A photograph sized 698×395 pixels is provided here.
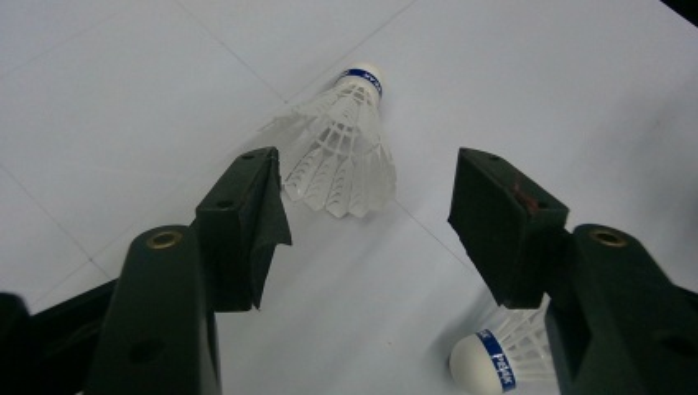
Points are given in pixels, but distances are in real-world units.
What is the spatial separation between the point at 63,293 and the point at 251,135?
0.11 meters

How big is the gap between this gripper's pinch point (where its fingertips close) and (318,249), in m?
0.08

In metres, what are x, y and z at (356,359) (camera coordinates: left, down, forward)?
(-0.003, 0.074, 0.163)

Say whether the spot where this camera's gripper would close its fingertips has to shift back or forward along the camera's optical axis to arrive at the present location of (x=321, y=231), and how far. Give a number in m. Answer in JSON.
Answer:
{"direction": "forward", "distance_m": 0.071}

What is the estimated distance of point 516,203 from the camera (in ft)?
0.26

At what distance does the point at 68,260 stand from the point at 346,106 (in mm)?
140

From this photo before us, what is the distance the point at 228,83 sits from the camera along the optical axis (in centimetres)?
19.6

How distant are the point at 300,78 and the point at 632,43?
250mm

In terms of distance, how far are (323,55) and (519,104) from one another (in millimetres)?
128

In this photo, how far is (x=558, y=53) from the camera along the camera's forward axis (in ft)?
0.81

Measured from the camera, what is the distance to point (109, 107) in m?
0.18

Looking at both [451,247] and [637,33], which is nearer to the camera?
[451,247]

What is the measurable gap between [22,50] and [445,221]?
0.773ft

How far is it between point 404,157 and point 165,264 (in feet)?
0.50

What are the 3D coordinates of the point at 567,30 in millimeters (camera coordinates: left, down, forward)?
(-158, -122, 257)

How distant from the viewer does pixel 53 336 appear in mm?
64

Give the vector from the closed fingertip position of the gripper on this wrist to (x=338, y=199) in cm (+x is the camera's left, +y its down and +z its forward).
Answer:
(1.1, 0.6, 7.7)

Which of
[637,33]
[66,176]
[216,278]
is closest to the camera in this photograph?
[216,278]

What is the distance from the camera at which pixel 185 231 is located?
7.7 cm

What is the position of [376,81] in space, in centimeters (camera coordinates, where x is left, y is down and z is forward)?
(-1.4, -6.0, 18.4)

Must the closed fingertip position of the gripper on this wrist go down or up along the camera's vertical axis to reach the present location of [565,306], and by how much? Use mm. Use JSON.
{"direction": "down", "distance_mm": 27}

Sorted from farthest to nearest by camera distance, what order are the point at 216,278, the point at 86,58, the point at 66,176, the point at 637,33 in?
the point at 637,33 > the point at 86,58 > the point at 66,176 > the point at 216,278

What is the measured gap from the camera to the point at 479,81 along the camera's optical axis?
22.8 centimetres

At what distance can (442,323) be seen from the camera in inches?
6.87

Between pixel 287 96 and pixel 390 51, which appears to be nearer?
pixel 287 96

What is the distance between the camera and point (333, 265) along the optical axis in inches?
6.86

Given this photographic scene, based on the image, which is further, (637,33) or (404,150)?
(637,33)
